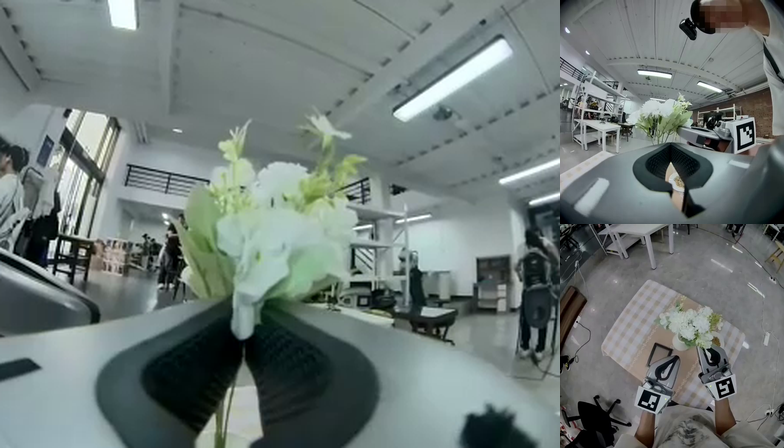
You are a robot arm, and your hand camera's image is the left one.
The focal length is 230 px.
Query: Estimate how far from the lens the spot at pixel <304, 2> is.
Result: 126.3 centimeters.
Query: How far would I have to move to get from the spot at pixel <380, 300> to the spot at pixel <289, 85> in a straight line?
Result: 286.0 centimeters.
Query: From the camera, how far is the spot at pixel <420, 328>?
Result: 278.3 centimeters.
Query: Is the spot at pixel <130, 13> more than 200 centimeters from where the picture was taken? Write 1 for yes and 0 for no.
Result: 0
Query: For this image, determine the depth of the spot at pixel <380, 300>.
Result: 296.0 centimeters.
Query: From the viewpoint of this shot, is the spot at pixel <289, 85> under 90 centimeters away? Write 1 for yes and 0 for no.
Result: 0
